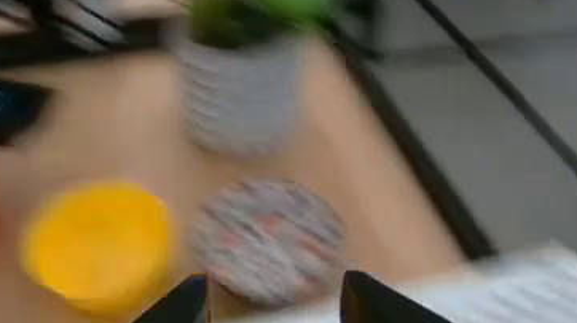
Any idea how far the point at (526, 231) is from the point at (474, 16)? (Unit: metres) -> 1.280 m
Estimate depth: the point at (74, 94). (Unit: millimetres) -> 600 mm
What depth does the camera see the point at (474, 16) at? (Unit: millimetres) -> 2558 mm
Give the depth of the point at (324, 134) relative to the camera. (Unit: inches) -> 23.0 in
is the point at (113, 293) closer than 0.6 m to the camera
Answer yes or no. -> Yes
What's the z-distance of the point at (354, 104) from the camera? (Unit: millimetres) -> 625 mm
